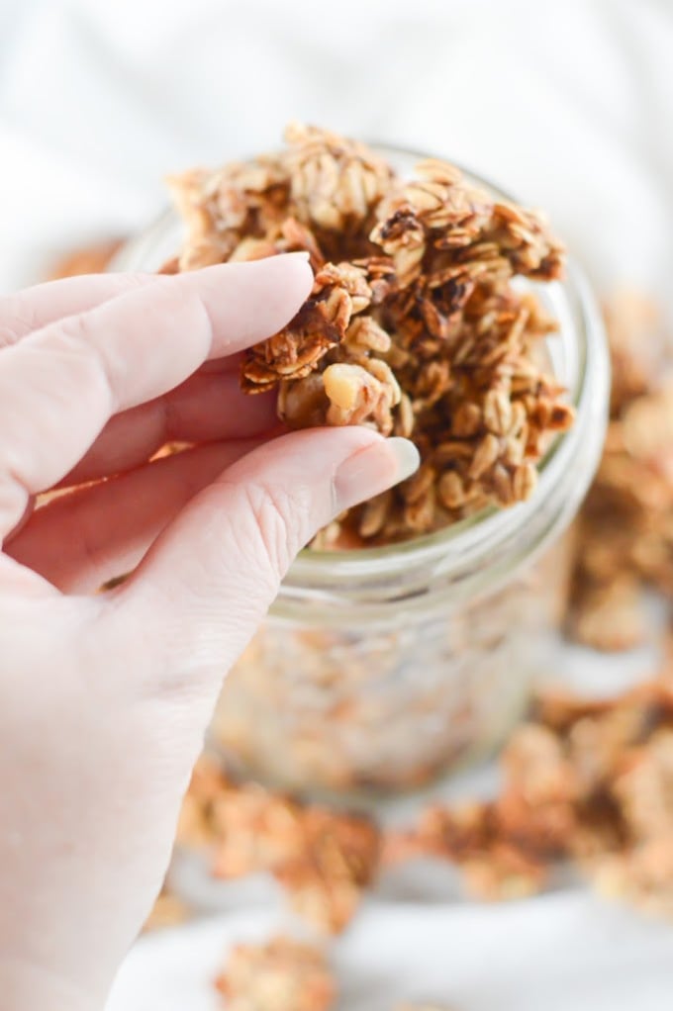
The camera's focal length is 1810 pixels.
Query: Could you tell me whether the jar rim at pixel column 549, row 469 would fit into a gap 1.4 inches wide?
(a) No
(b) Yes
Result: (a) No
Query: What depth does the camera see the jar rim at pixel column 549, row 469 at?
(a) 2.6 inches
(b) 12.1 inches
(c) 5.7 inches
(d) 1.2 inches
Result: (b) 12.1 inches
